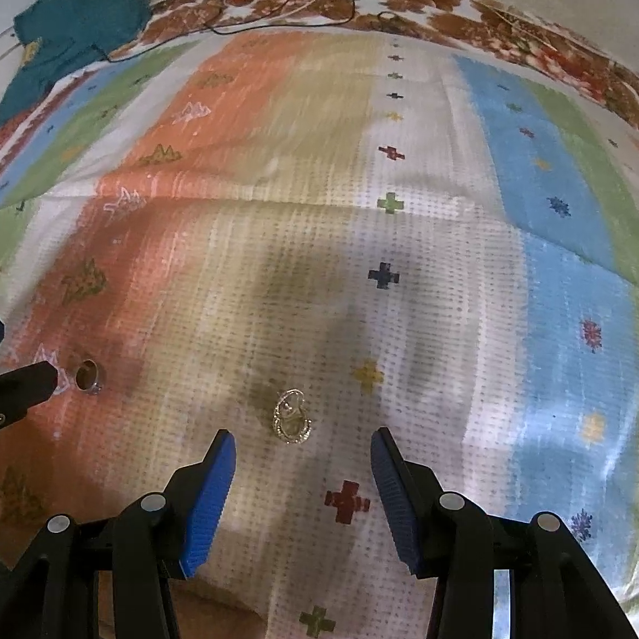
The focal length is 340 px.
Measured along its longest side, the gold openwork jewel is about 2.4 cm.
The gold openwork jewel measures 1.7 cm across.
The photo places the box at a depth of 11.9 cm.
